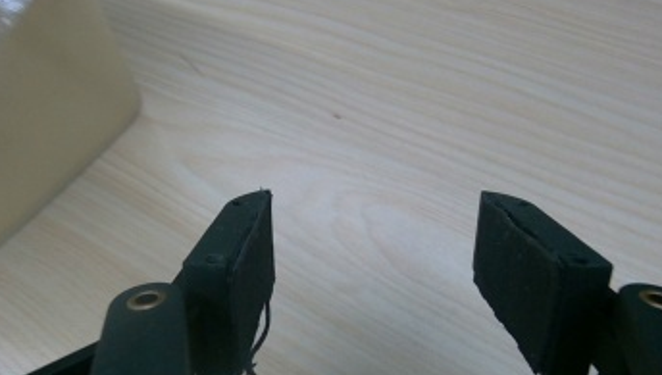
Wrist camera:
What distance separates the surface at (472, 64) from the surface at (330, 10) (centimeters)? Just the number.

9.4

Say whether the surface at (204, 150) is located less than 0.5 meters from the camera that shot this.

Yes.

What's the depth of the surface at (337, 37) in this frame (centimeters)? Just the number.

24.5

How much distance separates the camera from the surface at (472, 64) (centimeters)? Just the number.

23.1

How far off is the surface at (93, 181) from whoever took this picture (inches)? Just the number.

7.5

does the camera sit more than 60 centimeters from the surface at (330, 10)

No.

